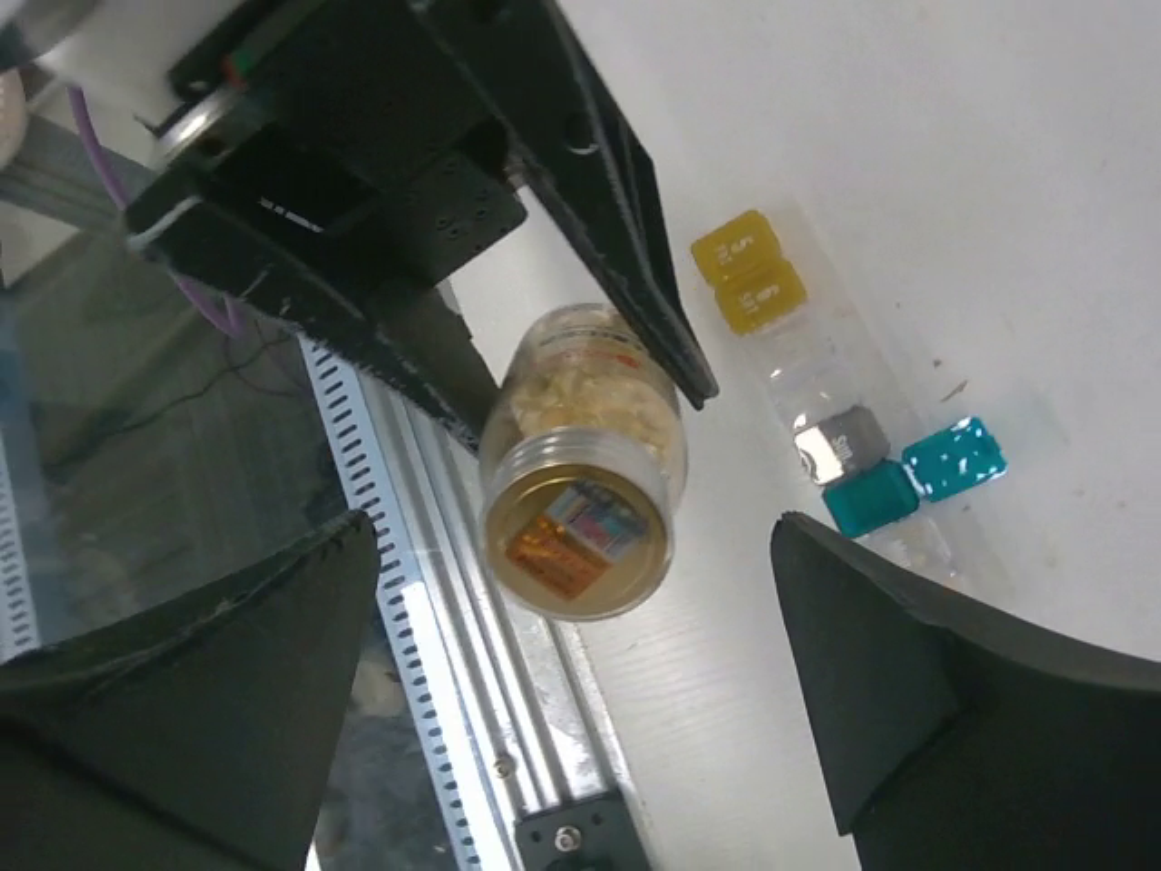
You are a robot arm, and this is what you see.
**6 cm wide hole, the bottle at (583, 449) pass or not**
yes

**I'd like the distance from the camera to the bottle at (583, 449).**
Around 13.5 cm.

